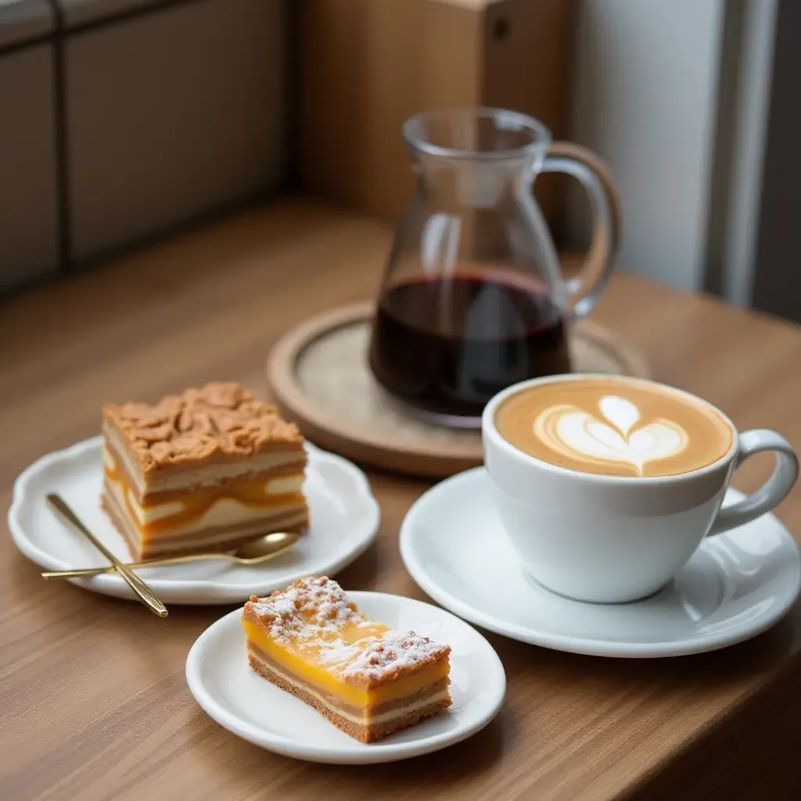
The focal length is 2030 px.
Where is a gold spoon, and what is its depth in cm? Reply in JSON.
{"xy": [238, 555], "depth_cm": 86.3}
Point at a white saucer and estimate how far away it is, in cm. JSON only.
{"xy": [200, 580], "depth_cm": 84.4}
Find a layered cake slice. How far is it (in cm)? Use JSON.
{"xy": [344, 660], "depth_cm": 76.6}
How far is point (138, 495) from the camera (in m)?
0.849
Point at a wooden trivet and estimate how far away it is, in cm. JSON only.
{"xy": [372, 414], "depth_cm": 98.3}
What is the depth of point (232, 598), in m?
0.829
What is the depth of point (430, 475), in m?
0.944
